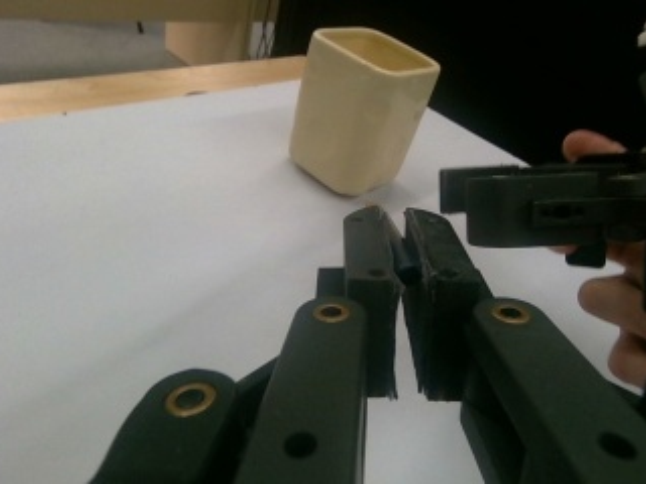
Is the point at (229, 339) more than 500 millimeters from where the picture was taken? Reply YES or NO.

NO

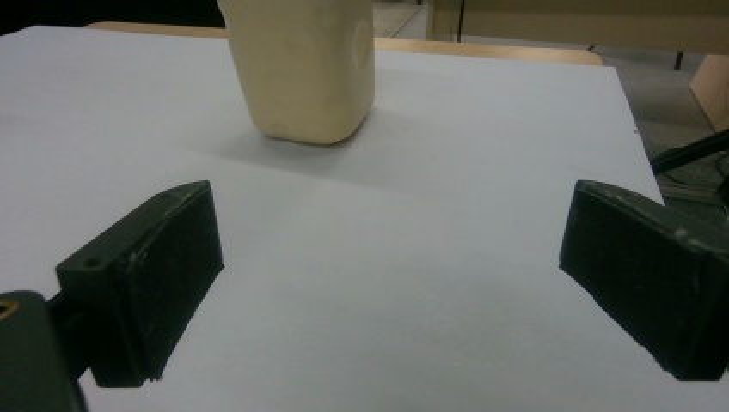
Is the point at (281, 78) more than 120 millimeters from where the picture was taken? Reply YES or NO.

YES

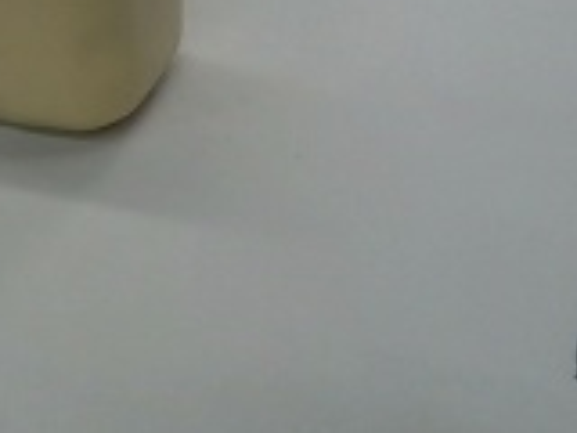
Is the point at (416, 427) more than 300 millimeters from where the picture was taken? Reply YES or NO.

NO

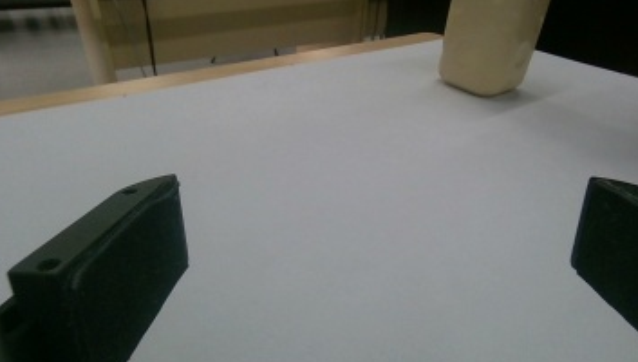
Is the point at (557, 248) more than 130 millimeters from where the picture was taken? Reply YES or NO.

YES

